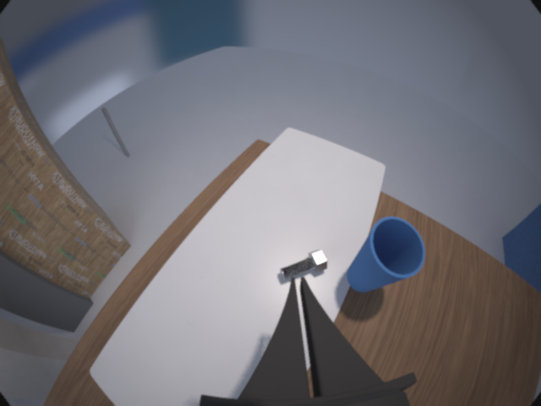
Let me know the depth of the cup seen at (x=390, y=251). Roughly is fine. Use a full sentence. Answer: From the look of it, the cup seen at (x=390, y=251) is 210 millimetres from the camera.
Using depth, how far is pixel (x=355, y=294) from the cup seen at (x=390, y=251)? Roughly is fine. Use a full sentence. Answer: The cup seen at (x=390, y=251) lies at a distance from pixel (x=355, y=294) of about 71 millimetres.
Find how much deeper pixel (x=437, y=242) is than pixel (x=200, y=335) in this image. Roughly is fine. Use a full sentence. Answer: Along the optical axis, pixel (x=437, y=242) lies beyond pixel (x=200, y=335) by 66 millimetres.
hey which is further back, pixel (x=181, y=153) or the bolt seen at (x=303, y=266)
Use a full sentence. Answer: Between pixel (x=181, y=153) and the bolt seen at (x=303, y=266), the one lying at greater depth is pixel (x=181, y=153).
What's the range from the camera to pixel (x=85, y=205)? Roughly is fine. Use a full sentence. Answer: Relative to the camera, pixel (x=85, y=205) sits at a depth of 710 millimetres.
What's the distance from my viewpoint to pixel (x=133, y=150)? Roughly is fine. Use a full sentence. Answer: The depth of pixel (x=133, y=150) is 1674 millimetres.
For the log: distance between the bolt seen at (x=303, y=266) and pixel (x=456, y=194)? Roughly is fine. Use a full sentence. Answer: Taking depth into account, the bolt seen at (x=303, y=266) and pixel (x=456, y=194) are 2024 millimetres apart.
